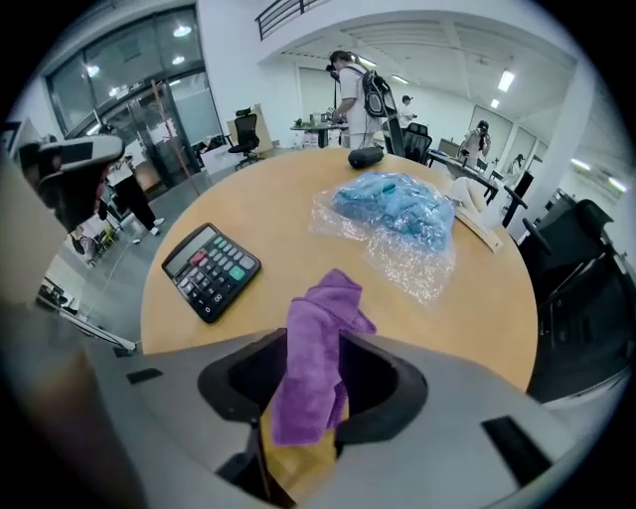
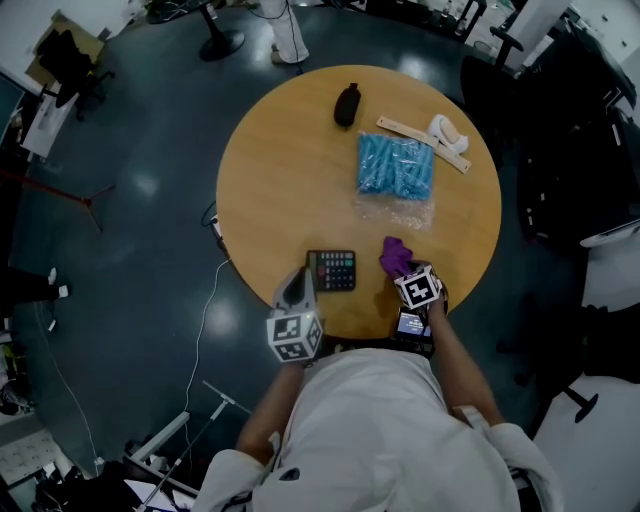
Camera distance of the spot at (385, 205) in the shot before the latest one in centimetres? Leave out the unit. 23.8
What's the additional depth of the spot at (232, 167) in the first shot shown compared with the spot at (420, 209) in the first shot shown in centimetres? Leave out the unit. 257.0
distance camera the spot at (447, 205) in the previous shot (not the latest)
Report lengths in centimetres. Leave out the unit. 24.6
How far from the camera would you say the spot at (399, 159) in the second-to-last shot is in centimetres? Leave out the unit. 51.6
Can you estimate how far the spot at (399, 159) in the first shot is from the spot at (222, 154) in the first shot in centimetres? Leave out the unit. 363.9
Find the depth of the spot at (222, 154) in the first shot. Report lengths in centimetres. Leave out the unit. 258.7
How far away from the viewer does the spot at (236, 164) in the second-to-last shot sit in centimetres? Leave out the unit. 287.7
